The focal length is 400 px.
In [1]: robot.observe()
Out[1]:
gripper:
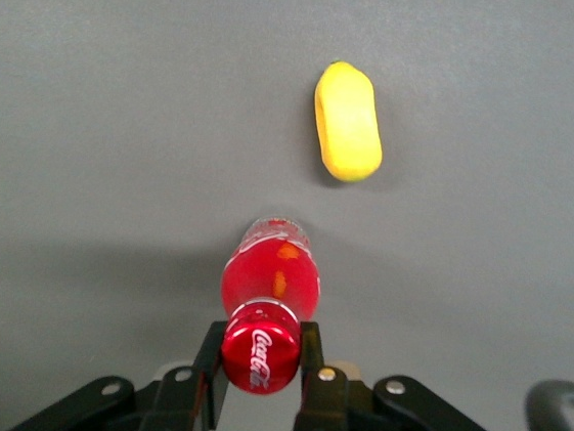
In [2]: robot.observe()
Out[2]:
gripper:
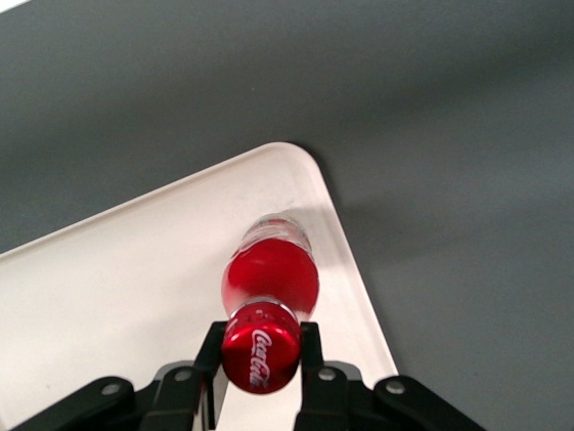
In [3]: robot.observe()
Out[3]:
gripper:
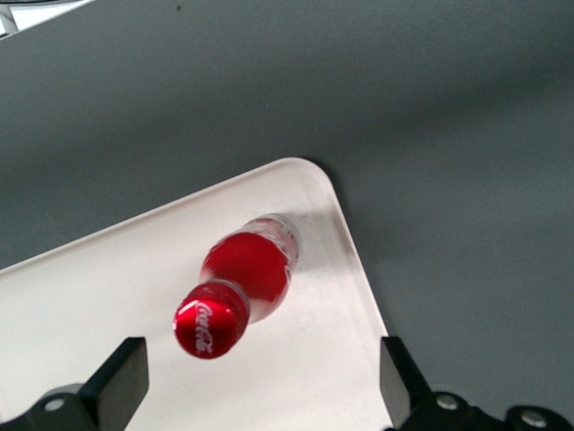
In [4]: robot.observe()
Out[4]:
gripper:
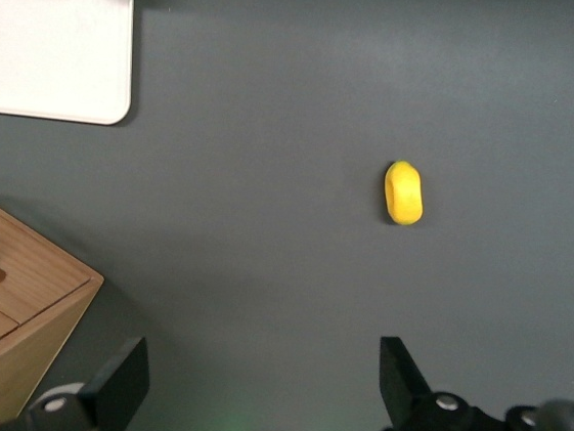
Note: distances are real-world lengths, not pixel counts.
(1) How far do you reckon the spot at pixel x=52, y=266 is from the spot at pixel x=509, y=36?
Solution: 68.2 centimeters
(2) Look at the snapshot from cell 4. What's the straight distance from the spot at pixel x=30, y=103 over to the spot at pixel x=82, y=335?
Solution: 35.2 centimeters
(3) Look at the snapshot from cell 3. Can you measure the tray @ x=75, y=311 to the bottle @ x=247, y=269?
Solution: 22.5 centimeters
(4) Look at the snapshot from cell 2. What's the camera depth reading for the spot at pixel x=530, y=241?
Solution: 32.0 centimeters
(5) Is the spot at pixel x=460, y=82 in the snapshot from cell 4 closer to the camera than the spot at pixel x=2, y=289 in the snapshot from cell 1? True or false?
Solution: false
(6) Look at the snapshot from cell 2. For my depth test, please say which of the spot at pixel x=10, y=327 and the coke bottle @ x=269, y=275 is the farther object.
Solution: the spot at pixel x=10, y=327
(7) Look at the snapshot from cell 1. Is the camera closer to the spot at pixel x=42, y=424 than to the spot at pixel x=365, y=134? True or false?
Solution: true
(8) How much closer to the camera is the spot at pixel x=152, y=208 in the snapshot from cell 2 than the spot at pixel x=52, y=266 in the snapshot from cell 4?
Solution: 20.6 centimeters
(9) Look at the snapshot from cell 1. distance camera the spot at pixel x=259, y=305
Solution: 14.0 centimeters
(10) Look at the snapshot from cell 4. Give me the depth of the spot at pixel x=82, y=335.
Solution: 61.2 centimeters
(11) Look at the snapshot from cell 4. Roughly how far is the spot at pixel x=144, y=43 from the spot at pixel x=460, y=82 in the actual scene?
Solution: 42.3 centimeters
